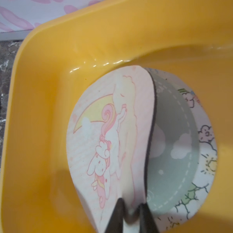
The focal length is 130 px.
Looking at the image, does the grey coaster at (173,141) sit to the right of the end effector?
Yes

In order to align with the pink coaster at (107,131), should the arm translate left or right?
left

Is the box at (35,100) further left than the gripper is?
Yes

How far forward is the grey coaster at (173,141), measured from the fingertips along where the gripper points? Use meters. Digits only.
0.055

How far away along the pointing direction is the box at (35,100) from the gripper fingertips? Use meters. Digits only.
0.109

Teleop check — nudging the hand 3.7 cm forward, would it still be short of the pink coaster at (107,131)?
Yes

